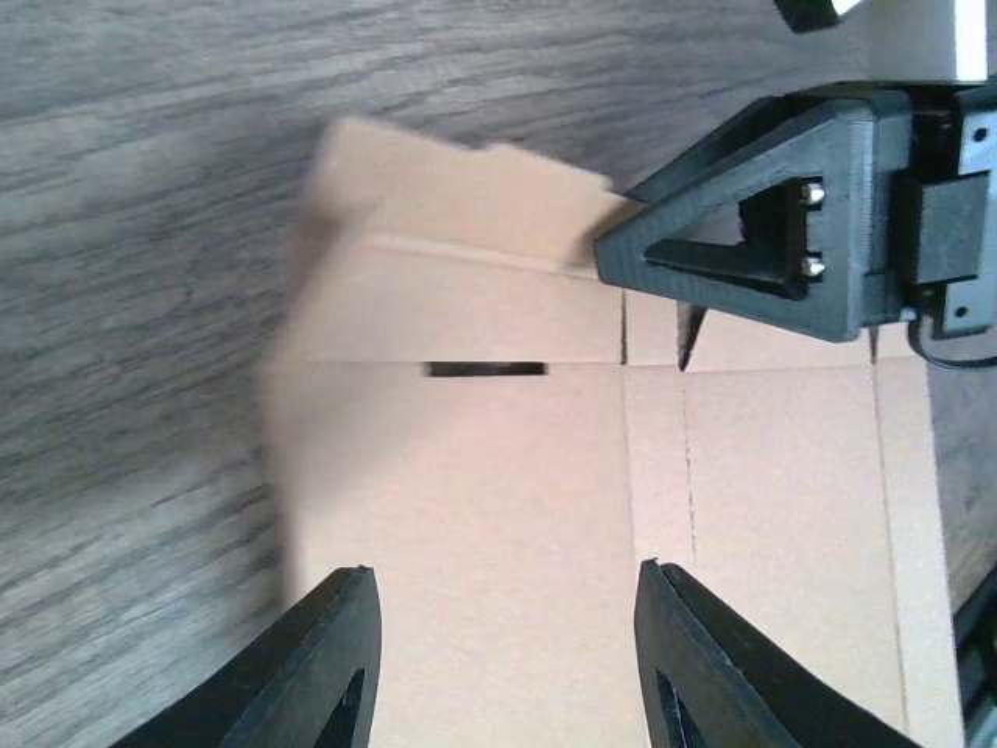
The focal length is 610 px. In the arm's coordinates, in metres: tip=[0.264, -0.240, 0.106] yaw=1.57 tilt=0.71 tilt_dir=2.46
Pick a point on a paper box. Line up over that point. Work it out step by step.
Paper box: at (503, 499)
Spot straight below the gripper: (351, 525)
Gap right in the image ≈ 0.052 m
Gap up in the image ≈ 0.005 m
Image right, in the arm's axes = (cos(yaw), sin(yaw)) = (cos(1.57), sin(1.57)) = (0.001, 1.000)
Image up, in the arm's axes = (-sin(yaw), cos(yaw)) = (-1.000, 0.001)
Move = gap right · image right + gap up · image up = 0.052 · (0.001, 1.000) + 0.005 · (-1.000, 0.001) = (-0.005, 0.052) m
Target = tip + move = (0.264, -0.240) + (-0.005, 0.052) = (0.259, -0.188) m
Distance to move = √((-0.005)² + 0.052²) = 0.052 m
Already lined up (within 0.02 m)? 0.052 ≥ 0.02, so no
